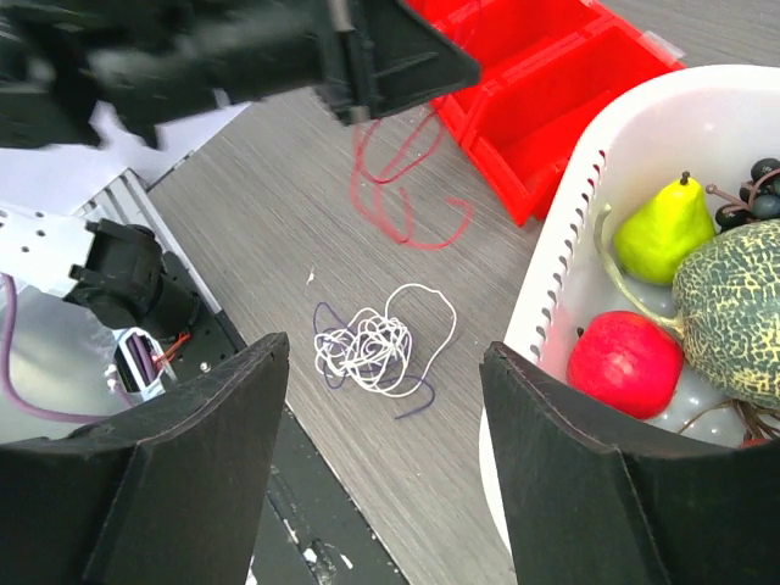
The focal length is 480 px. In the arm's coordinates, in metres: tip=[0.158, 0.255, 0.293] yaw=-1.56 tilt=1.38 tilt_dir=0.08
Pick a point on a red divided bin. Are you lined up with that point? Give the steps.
Red divided bin: pixel (556, 57)
Going straight down, the gripper lands at: (501, 472)
Error right in the image ~ 0.099 m
Error up in the image ~ 0.347 m
Image right, in the arm's axes = (cos(yaw), sin(yaw)) = (cos(-1.56), sin(-1.56)) = (0.011, -1.000)
Image up, in the arm's axes = (-sin(yaw), cos(yaw)) = (1.000, 0.011)
Move = error right * image right + error up * image up = 0.099 * (0.011, -1.000) + 0.347 * (1.000, 0.011) = (0.348, -0.095) m
Goal = tip + move = (0.158, 0.255) + (0.348, -0.095) = (0.506, 0.160) m
Length of the move = sqrt(0.348**2 + (-0.095)**2) = 0.361 m
Lined up (within 0.02 m)? 0.361 >= 0.02, so no
